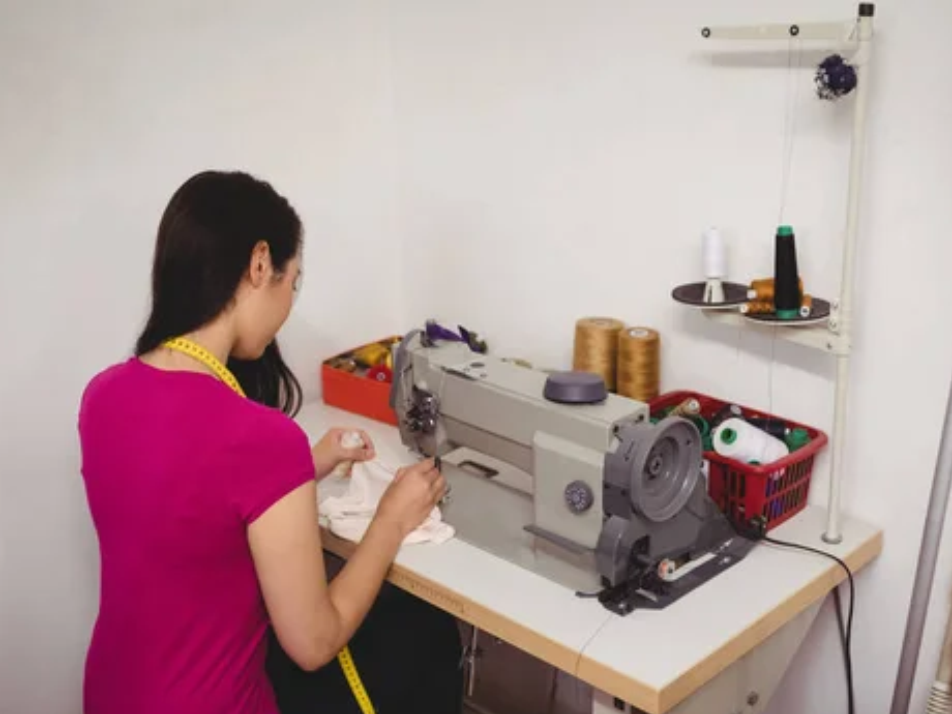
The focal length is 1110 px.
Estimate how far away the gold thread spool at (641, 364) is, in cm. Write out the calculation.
Opposite edges: (638, 326), (638, 400)
Physical size ~ 13.2 cm
Size in the image = 400 - 326 = 74 px
Distance = focal length * physical size / size in the image = 1110 * 13.2 / 74 = 198.0 cm
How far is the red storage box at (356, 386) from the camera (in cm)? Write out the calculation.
Opposite edges: (391, 336), (392, 425)
Physical size ~ 18.6 cm
Size in the image = sqrt((392 - 391)**2 + (425 - 336)**2) = 89 px
Distance = focal length * physical size / size in the image = 1110 * 18.6 / 89 = 232.0 cm
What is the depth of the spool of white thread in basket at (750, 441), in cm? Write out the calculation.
Opposite edges: (714, 428), (785, 456)
Physical size ~ 12.1 cm
Size in the image = sqrt((785 - 714)**2 + (456 - 428)**2) = 76 px
Distance = focal length * physical size / size in the image = 1110 * 12.1 / 76 = 176.7 cm
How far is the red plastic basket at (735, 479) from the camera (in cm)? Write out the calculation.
Opposite edges: (650, 416), (814, 469)
Physical size ~ 27.0 cm
Size in the image = sqrt((814 - 650)**2 + (469 - 416)**2) = 172 px
Distance = focal length * physical size / size in the image = 1110 * 27.0 / 172 = 174.2 cm
